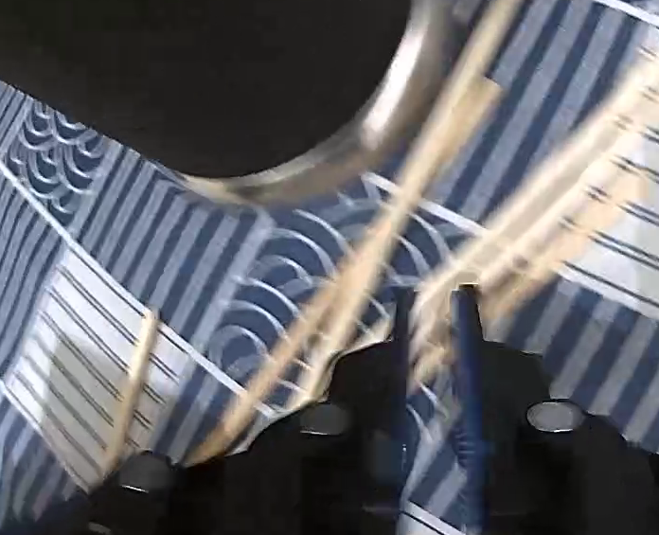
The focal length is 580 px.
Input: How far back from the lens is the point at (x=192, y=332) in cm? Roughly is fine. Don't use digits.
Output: eighteen centimetres
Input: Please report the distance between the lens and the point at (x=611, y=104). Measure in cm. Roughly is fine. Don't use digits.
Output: fourteen centimetres
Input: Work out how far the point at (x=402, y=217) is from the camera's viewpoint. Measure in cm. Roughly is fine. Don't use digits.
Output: sixteen centimetres
